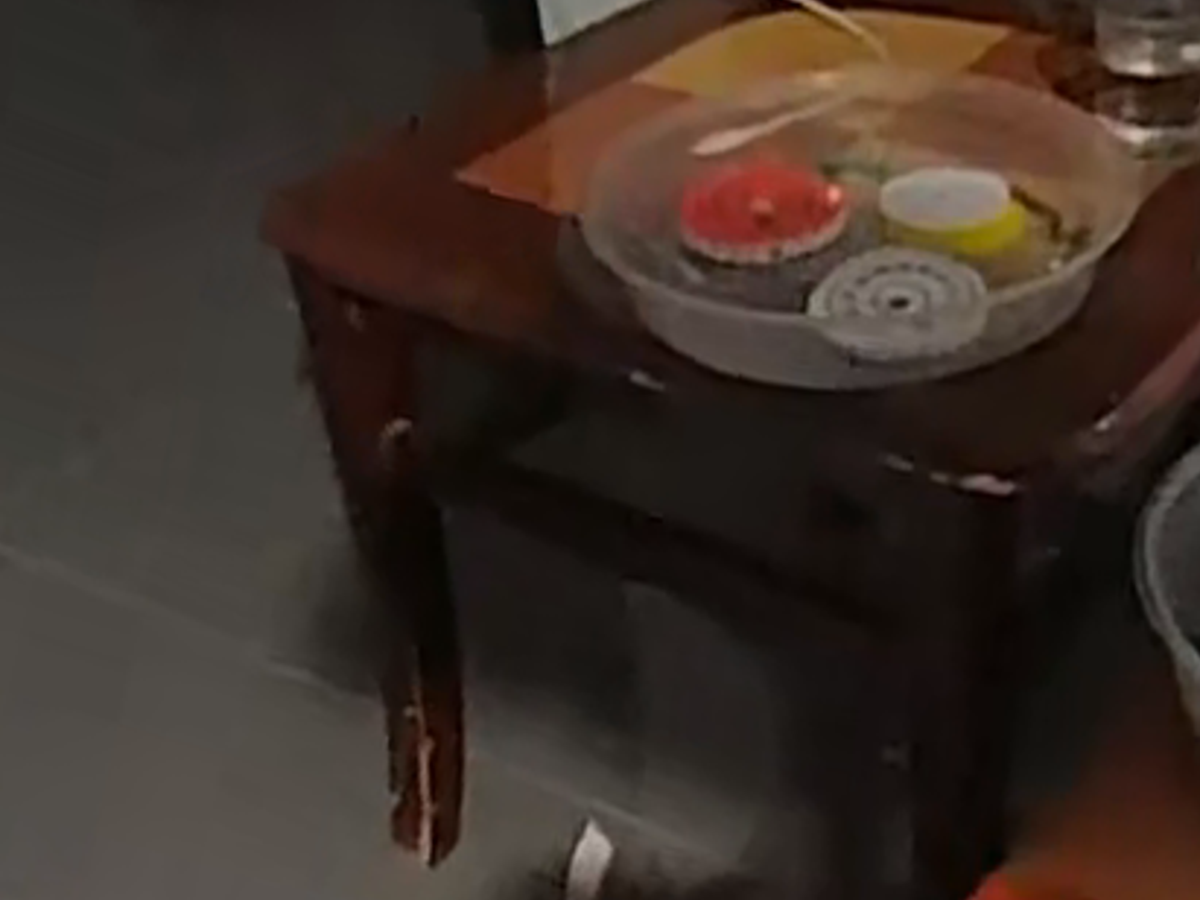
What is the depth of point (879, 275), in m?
0.896
